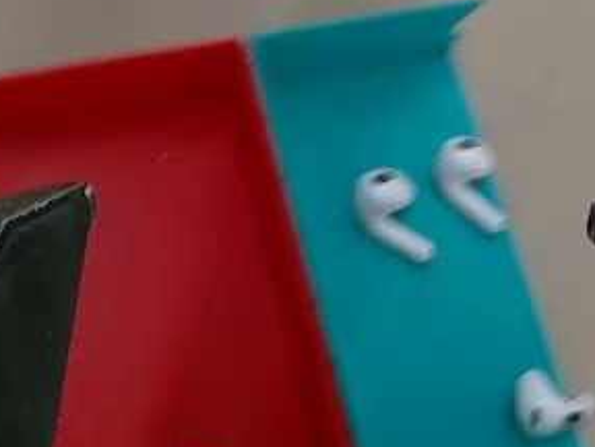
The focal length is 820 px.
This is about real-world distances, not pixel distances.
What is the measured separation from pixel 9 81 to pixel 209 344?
8.3 cm

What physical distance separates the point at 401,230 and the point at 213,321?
2.23 inches

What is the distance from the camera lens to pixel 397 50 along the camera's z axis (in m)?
0.236

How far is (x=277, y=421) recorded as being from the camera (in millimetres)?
212

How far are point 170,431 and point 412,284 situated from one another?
75mm

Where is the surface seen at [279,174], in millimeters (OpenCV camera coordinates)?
(-5, -13, 212)

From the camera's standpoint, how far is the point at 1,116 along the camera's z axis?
0.210 metres

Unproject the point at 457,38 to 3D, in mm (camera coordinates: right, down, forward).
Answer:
(48, -56, 244)

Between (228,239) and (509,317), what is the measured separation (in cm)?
8.2

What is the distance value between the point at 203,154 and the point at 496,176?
87 millimetres

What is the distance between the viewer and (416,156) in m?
0.234

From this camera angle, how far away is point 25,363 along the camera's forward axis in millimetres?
78

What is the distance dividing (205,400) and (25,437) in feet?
0.438

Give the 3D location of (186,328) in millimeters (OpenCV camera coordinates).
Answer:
(-29, 27, 213)

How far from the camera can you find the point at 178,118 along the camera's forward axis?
0.222 metres

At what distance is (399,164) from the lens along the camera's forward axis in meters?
0.233

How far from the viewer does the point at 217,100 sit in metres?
0.223

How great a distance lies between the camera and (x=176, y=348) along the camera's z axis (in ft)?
0.693
